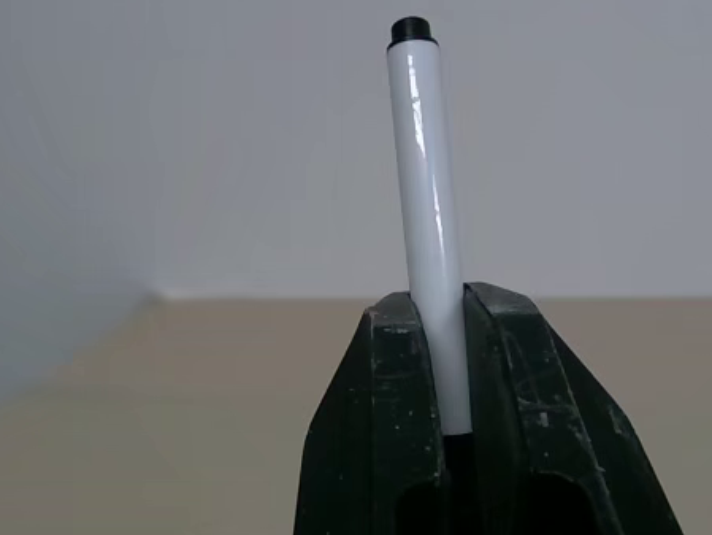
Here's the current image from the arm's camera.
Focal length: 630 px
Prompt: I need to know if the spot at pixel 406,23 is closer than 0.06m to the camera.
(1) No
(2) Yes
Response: (1)

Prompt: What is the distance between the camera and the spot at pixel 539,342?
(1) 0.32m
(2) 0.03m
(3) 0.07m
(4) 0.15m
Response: (3)

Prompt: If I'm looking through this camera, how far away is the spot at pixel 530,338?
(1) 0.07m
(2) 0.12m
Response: (1)

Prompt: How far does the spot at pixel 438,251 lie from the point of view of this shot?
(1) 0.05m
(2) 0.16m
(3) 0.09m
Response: (3)

